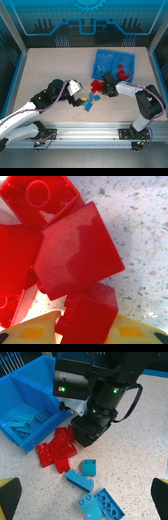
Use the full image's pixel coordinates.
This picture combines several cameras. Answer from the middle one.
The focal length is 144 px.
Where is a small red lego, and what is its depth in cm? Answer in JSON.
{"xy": [88, 322], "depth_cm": 6.9}
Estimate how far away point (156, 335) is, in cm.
6.1
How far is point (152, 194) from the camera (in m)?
0.080
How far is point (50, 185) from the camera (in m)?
0.068
